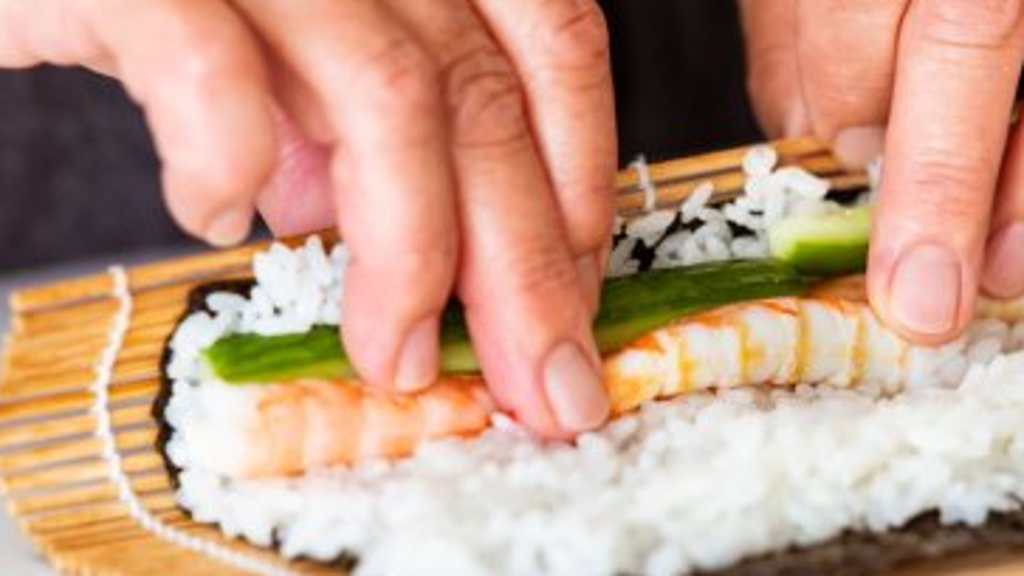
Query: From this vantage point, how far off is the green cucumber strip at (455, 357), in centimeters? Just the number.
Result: 54.3
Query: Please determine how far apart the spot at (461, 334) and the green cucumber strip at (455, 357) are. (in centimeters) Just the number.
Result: 0.4
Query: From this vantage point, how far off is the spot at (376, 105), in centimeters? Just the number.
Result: 51.0
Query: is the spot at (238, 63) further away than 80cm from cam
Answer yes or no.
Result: No.
